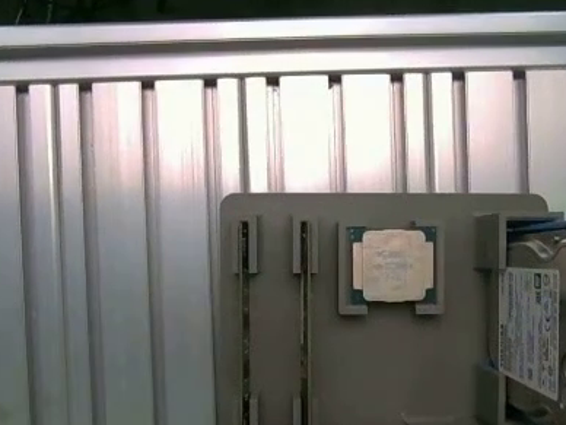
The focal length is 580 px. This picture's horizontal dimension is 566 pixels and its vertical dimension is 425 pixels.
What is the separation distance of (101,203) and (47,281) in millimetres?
60

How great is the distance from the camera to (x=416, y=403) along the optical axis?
350mm

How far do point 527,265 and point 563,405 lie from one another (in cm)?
7.6

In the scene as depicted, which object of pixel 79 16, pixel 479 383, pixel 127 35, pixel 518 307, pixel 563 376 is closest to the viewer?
pixel 563 376

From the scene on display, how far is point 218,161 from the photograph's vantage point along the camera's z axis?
0.37 meters

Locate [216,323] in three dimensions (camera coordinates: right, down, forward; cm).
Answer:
(-4.2, 7.1, 36.4)

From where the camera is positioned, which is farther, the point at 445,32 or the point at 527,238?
the point at 445,32

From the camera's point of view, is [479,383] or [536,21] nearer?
[479,383]

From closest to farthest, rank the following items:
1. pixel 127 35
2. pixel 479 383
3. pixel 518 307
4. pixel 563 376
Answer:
pixel 563 376
pixel 518 307
pixel 479 383
pixel 127 35

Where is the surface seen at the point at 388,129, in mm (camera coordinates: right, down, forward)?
(68, -52, 373)

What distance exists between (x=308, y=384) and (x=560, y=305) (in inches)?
5.97

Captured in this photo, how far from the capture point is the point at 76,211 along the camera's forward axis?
1.207ft

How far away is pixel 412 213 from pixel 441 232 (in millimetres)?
23

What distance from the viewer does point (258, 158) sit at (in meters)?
0.37

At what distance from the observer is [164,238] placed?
14.42 inches

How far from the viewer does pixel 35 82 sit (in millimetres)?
377

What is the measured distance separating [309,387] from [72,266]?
0.17 metres

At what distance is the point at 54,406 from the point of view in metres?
0.36

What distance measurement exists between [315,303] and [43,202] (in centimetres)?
18.4

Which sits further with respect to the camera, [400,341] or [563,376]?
[400,341]

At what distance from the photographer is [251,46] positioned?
378mm

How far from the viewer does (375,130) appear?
0.37 metres

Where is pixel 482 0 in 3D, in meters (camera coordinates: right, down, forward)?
(0.413, -0.436, 1.224)
